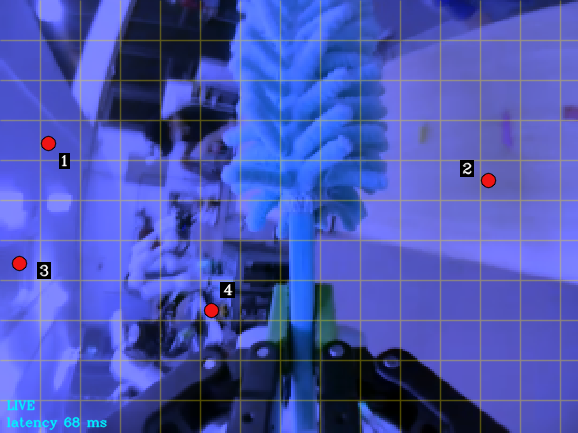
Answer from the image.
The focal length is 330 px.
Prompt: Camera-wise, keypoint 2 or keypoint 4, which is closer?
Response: Keypoint 2

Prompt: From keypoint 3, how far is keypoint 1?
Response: 140.5 centimetres

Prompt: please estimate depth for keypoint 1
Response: 293.3 centimetres

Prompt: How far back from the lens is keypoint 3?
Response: 242.4 centimetres

